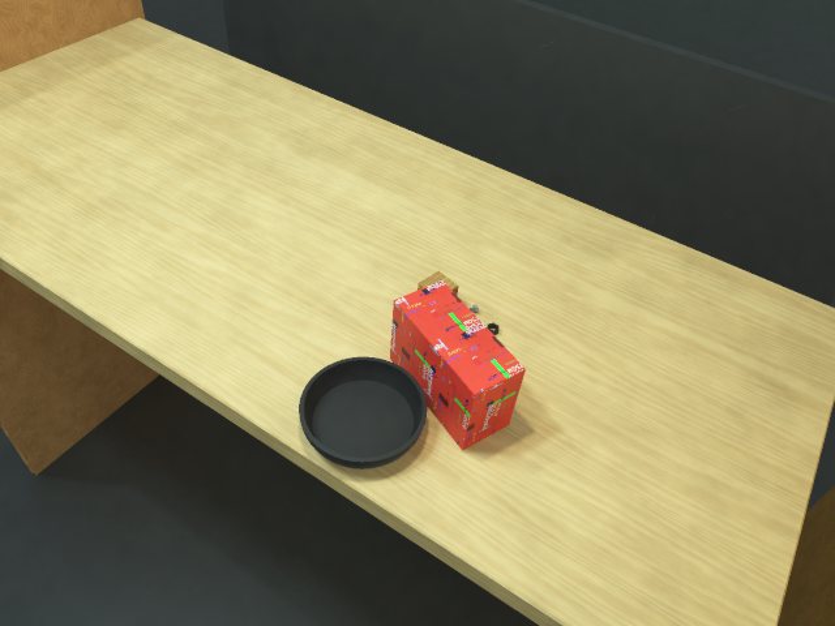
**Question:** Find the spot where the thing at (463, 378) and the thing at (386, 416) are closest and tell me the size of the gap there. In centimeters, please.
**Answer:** 0.4 cm.

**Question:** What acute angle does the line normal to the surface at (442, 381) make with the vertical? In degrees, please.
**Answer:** 90 deg.

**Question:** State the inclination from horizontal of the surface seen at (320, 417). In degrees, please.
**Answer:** 1 deg.

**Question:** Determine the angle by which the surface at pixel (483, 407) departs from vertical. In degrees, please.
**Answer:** 0 deg.

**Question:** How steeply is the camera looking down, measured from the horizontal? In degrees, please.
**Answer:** 46 deg.

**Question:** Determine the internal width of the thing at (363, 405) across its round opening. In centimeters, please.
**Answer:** 11.4 cm.

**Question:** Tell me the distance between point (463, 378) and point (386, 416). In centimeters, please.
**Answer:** 11.1 cm.

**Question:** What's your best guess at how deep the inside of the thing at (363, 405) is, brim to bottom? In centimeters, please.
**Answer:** 2.4 cm.

